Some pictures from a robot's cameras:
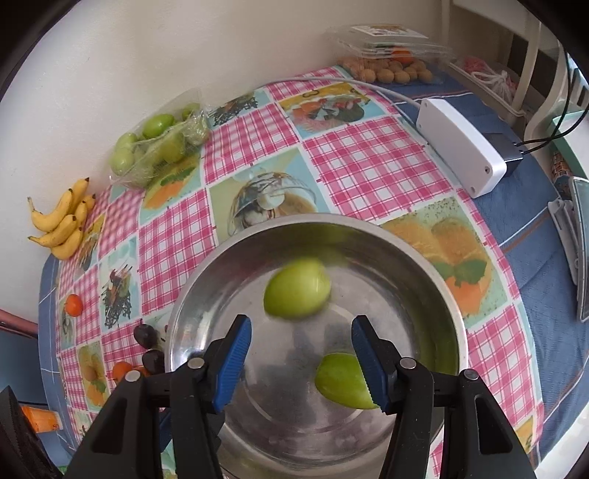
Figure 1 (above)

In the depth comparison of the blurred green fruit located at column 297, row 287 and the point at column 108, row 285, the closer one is the blurred green fruit located at column 297, row 287.
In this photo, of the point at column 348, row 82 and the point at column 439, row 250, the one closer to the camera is the point at column 439, row 250.
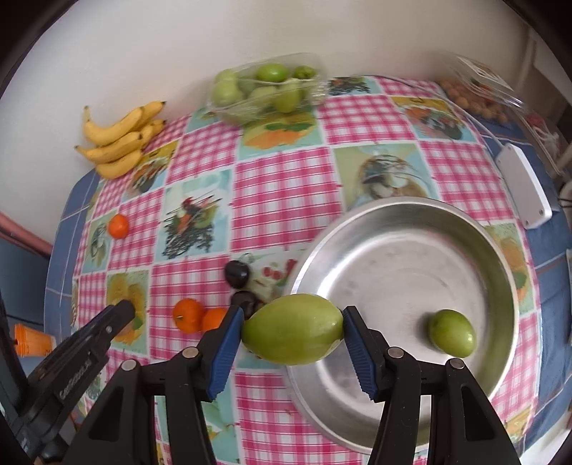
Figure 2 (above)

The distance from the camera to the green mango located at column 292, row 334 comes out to 0.10 m.
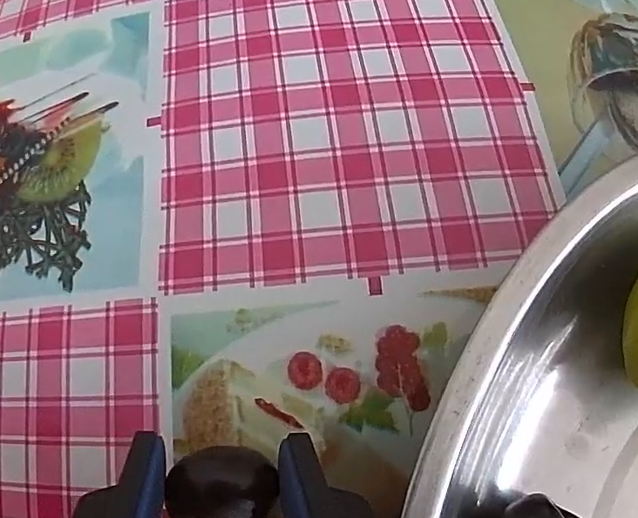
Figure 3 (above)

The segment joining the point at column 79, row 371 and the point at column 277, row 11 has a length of 0.14 m.
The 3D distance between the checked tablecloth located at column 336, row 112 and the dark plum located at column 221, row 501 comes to 0.12 m.
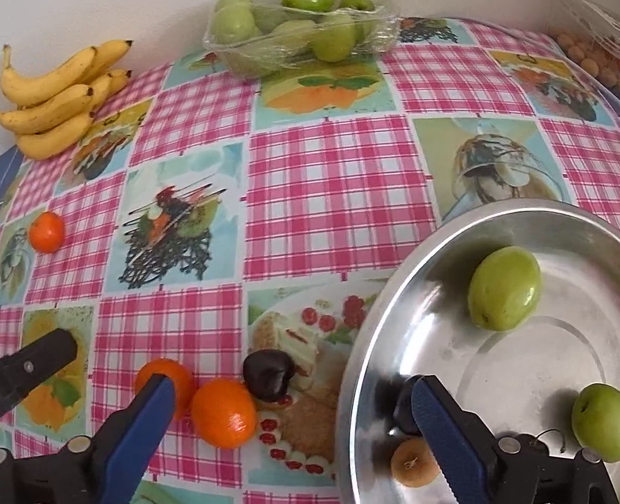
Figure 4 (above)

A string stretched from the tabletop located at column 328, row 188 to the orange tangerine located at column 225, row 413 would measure 0.15 m.
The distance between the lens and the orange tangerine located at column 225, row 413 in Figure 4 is 0.13 m.
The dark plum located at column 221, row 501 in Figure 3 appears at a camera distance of 0.11 m.
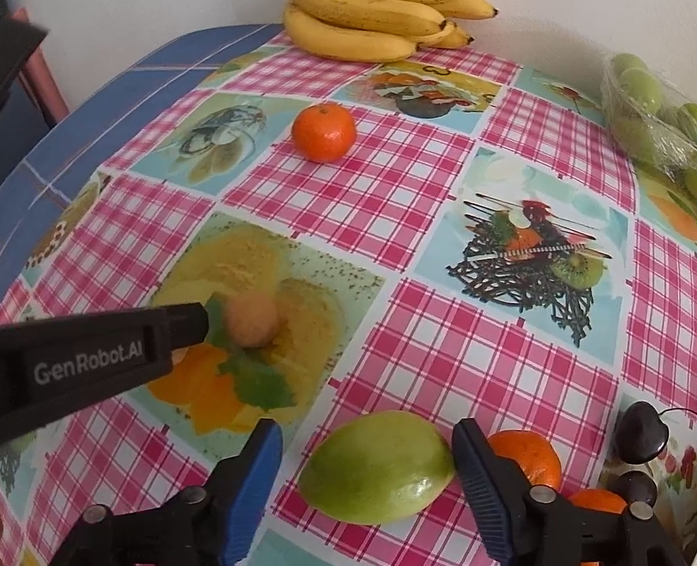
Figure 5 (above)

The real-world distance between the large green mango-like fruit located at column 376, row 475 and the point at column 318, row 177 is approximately 0.17 m.
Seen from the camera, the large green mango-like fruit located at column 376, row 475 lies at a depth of 0.09 m.
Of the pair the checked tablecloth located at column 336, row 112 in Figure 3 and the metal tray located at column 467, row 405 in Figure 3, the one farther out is the checked tablecloth.
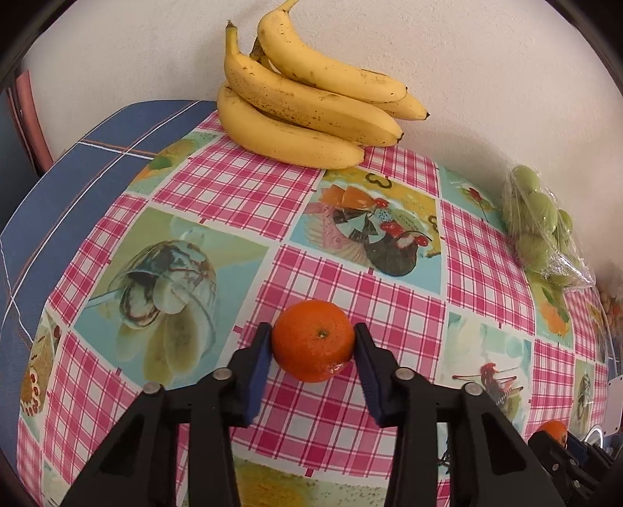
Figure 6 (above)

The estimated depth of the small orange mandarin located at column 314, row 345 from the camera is 0.10 m.
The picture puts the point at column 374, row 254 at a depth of 0.16 m.
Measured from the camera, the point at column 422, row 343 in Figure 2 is 0.16 m away.
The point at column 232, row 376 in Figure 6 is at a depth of 0.08 m.
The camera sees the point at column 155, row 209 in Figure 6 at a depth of 0.16 m.
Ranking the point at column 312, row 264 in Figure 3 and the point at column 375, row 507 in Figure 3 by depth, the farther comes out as the point at column 312, row 264 in Figure 3.
